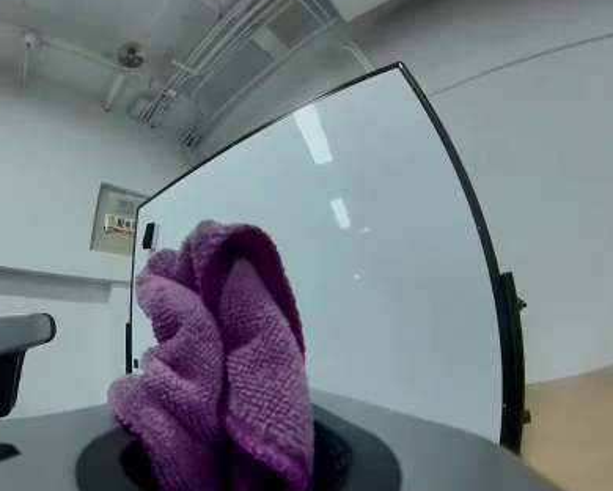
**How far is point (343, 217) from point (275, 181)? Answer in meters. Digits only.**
0.23

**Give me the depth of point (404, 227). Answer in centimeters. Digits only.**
49

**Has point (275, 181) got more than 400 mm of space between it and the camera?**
yes

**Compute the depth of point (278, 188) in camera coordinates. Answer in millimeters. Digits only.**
640

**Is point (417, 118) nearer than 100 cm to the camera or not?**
yes

